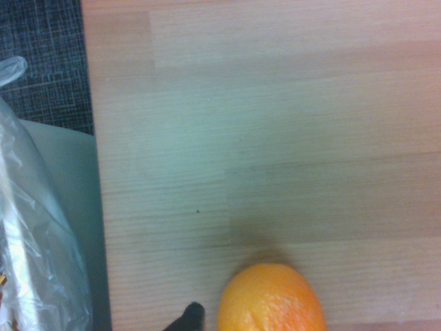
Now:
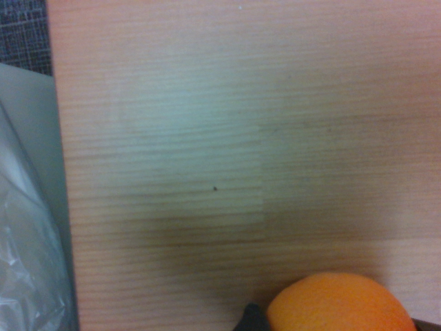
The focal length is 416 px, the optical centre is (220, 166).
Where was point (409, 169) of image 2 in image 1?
[319, 196]
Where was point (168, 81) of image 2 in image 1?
[166, 144]
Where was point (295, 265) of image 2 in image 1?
[250, 260]
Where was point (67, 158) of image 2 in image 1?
[103, 194]
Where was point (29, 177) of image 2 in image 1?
[63, 212]
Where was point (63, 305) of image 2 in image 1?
[88, 313]
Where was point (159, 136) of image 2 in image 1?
[161, 178]
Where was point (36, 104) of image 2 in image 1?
[65, 156]
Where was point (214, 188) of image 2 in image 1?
[197, 211]
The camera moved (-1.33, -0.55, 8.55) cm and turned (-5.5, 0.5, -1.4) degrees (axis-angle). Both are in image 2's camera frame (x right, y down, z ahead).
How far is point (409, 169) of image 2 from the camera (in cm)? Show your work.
Same point in image 1: (319, 196)
Lens distortion: small
Without the rotation = (319, 196) rotated by (5.5, -0.5, 1.4) degrees = (315, 158)
Parallax in x = 315 - 409 = -94 px
Pixels from centre = 315 - 220 = 95 px
Depth = (focal length * move right - pixels from centre * move ahead) / parallax = (416 * (-1.33) - 95 * 8.55) / (-94) = (-553.28 - 812.25) / (-94) = -1365.53 / (-94) = 14.5 cm
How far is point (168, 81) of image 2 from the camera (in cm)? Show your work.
Same point in image 1: (166, 144)
Lens distortion: small
Without the rotation = (166, 144) rotated by (5.5, -0.5, 1.4) degrees = (163, 102)
Parallax in y = 102 - 81 = 21 px
Pixels from centre = 102 - 166 = -64 px
Depth = (focal length * move down - pixels from centre * move ahead) / parallax = (416 * (-0.55) - (-64) * 8.55) / 21 = (-228.8 - (-547.2)) / 21 = 318.4 / 21 = 15.2 cm
